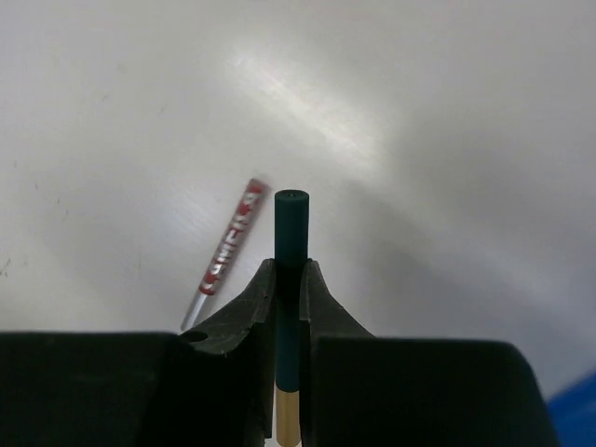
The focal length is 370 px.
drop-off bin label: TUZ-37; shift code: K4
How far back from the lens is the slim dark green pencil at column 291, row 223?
13.3 cm
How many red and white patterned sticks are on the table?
There is one red and white patterned stick.
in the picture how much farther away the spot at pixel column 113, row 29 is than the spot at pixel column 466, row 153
4.2 cm
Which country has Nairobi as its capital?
Kenya
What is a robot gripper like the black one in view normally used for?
It is normally used for grasping and holding objects so they can be moved.
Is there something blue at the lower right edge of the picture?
Yes, part of something blue shows at the lower right edge.
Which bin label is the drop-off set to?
TUZ-37
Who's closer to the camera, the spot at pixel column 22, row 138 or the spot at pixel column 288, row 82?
The spot at pixel column 288, row 82
